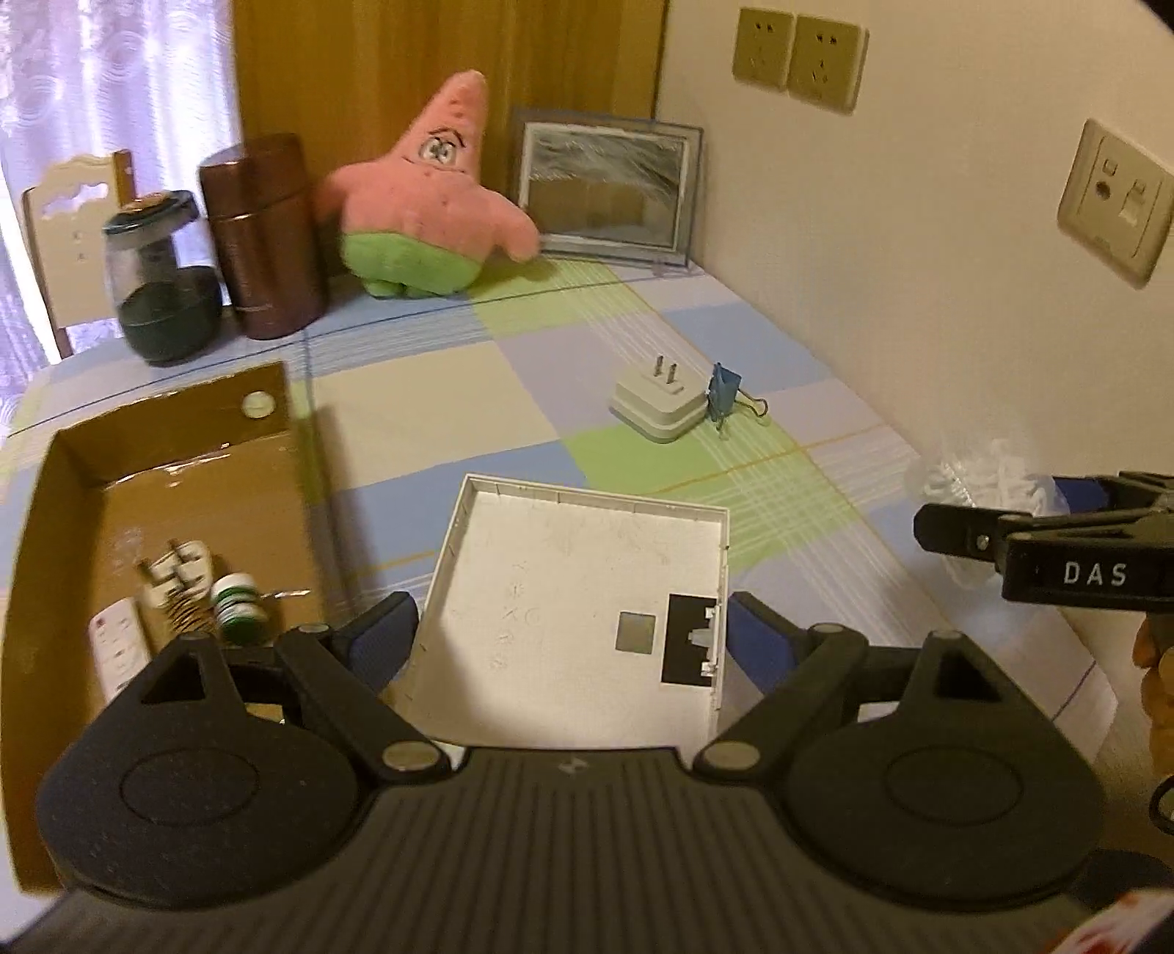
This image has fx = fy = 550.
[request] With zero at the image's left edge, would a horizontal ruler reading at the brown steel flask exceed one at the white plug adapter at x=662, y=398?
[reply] no
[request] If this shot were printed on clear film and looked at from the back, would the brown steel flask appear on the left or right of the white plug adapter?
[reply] right
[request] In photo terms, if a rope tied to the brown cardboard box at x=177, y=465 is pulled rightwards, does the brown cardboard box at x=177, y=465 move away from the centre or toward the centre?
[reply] toward the centre
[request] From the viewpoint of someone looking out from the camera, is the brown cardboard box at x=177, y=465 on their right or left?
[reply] left
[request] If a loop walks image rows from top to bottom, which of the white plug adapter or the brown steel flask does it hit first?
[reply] the brown steel flask
